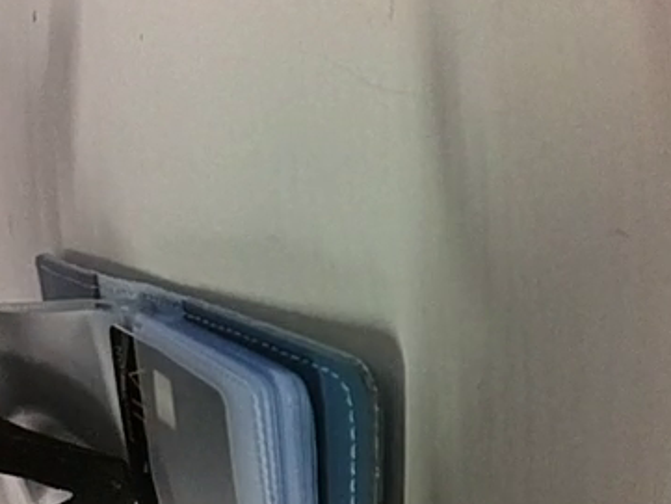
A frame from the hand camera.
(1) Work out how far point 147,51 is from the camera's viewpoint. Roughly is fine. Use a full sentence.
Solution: The distance between the camera and point 147,51 comes out to 14 cm.
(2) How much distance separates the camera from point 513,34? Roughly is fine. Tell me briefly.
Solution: The image puts point 513,34 at a depth of 7 cm.
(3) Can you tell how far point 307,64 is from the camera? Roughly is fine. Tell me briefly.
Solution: The camera sees point 307,64 at a depth of 10 cm.
